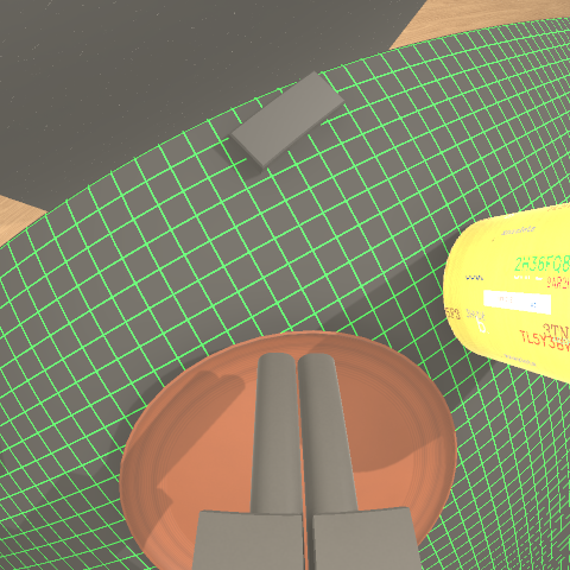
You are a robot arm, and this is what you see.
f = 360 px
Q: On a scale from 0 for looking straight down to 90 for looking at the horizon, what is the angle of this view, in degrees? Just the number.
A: 9
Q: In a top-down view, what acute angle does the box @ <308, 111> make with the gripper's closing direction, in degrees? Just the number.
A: 44
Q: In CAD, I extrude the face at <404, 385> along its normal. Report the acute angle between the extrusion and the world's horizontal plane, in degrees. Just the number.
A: 66
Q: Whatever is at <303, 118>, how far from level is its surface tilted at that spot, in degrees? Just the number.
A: 0
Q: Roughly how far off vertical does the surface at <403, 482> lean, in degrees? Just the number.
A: 90
